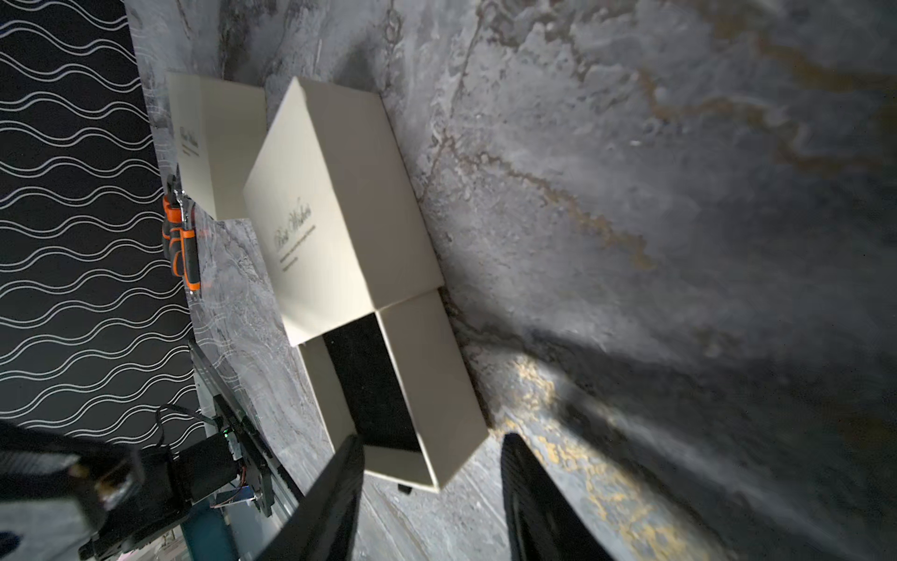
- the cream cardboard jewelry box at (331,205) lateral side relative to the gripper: Left.
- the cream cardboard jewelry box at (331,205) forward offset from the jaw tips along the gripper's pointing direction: 1.6 in.
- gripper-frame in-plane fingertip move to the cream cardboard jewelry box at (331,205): Left 1.4 in, then up 2.4 in.
